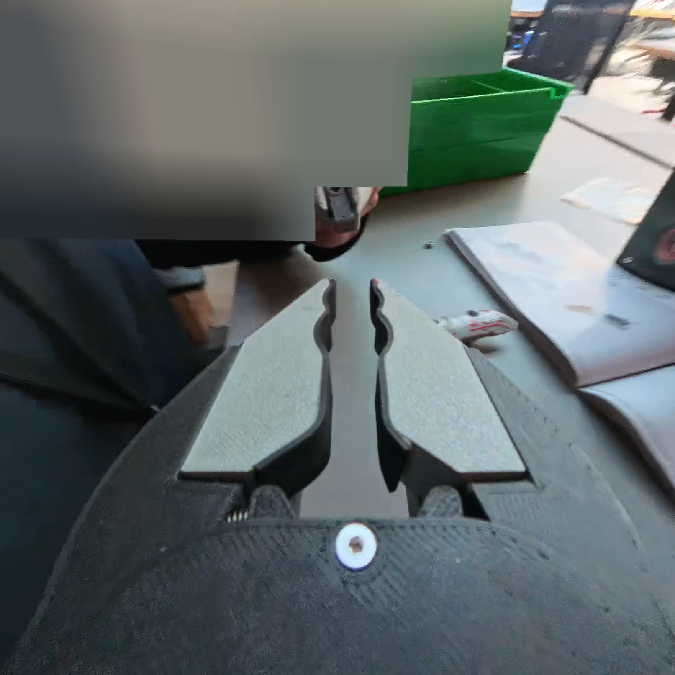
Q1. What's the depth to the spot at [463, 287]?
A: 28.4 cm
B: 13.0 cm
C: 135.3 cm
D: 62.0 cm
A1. A

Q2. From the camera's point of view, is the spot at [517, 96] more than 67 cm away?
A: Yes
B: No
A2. B

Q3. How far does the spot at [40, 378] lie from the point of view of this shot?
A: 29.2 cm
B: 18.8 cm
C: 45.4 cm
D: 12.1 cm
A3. B

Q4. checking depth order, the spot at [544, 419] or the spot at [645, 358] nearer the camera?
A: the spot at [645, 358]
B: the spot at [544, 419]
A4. B

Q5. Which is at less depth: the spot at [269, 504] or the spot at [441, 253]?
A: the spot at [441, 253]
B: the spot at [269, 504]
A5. B

